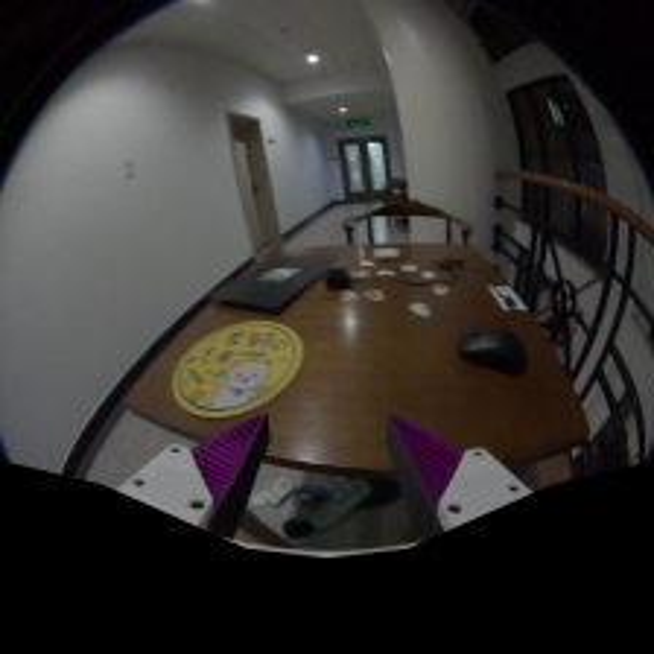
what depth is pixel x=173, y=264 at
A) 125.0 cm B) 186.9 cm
B
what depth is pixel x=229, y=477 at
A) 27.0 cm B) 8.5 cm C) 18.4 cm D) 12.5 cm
B
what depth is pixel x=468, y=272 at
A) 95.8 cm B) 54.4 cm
B
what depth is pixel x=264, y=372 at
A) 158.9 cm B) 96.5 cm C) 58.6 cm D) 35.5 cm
D
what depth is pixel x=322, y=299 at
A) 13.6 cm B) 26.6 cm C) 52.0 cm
C
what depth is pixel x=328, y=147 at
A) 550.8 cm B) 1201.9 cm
A
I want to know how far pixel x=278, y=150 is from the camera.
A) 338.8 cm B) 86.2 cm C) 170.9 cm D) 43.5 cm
A
